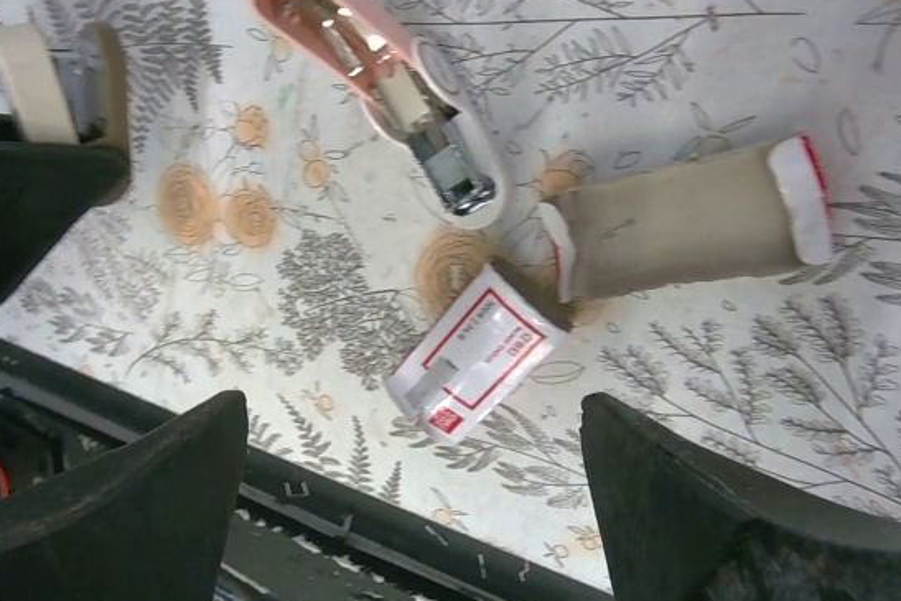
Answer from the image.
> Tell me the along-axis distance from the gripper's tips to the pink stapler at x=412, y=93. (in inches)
4.7 in
